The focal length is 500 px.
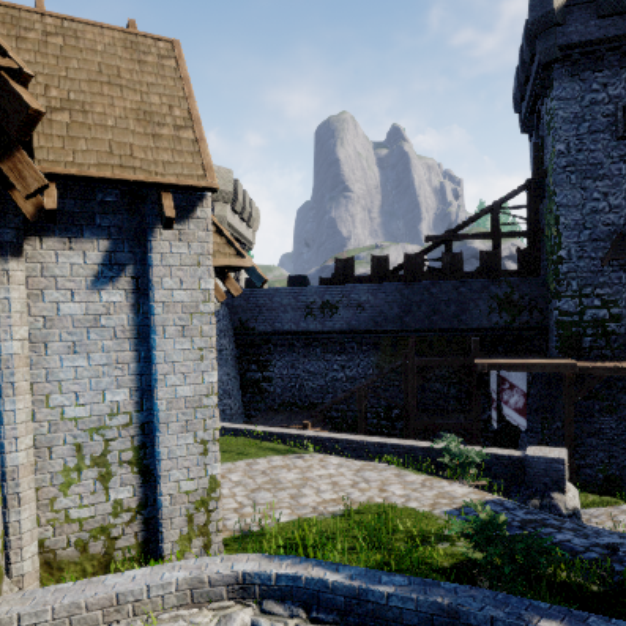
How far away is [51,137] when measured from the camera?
23.3 feet

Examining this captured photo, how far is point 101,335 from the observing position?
7495mm

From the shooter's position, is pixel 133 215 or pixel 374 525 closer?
pixel 133 215

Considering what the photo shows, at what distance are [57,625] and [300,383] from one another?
24.0 m

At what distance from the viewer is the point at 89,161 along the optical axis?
712 cm

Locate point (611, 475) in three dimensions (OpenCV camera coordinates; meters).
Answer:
(13.34, 7.33, 22.48)

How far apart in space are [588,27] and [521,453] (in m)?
20.4

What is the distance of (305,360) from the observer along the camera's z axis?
2952 cm

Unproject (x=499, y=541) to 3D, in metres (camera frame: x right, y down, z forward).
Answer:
(2.37, 2.93, 6.35)

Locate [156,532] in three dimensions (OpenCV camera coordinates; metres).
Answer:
(-2.47, 3.47, 7.80)

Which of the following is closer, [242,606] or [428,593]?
[428,593]

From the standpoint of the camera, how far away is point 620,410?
22847 mm

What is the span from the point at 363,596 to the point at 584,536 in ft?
16.4

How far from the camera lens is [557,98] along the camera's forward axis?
24258 millimetres

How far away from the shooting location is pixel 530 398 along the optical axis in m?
24.3

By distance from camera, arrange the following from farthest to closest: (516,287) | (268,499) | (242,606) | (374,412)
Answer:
1. (374,412)
2. (516,287)
3. (268,499)
4. (242,606)

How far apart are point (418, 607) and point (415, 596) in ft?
0.42

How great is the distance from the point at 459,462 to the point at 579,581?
243 inches

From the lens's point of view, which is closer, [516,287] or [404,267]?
[516,287]

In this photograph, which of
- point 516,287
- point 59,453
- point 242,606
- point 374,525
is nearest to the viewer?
point 242,606

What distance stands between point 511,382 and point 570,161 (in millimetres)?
10786

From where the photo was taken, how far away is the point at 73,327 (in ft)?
24.0

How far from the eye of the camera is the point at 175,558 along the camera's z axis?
7.72 m
